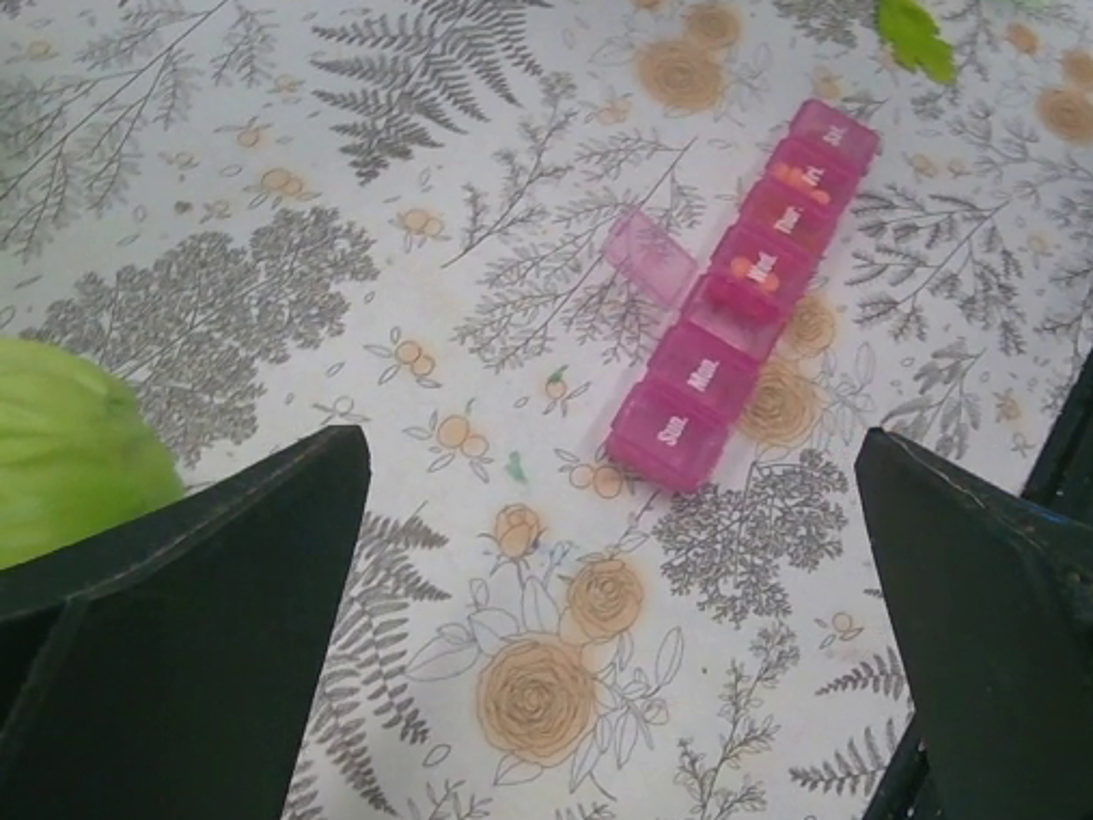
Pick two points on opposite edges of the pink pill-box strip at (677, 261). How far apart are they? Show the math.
Physical size ≈ 8.2 cm
Edges: (617, 230), (788, 318)
Apparent size = √((788 − 617)² + (318 − 230)²) = 192 px
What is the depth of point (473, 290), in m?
0.344
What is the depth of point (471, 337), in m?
0.334
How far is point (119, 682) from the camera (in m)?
0.077
